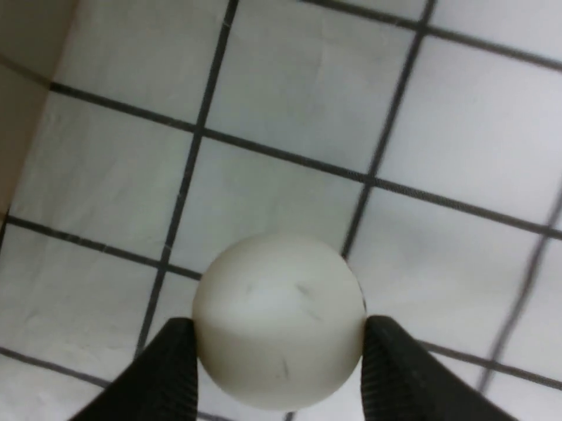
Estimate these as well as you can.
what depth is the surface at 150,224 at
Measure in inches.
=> 5.7 inches
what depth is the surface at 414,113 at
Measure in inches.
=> 5.4 inches
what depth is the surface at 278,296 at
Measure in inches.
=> 4.2 inches
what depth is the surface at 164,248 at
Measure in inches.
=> 5.7 inches
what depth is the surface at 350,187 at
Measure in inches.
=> 5.6 inches
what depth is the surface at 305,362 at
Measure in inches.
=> 4.2 inches
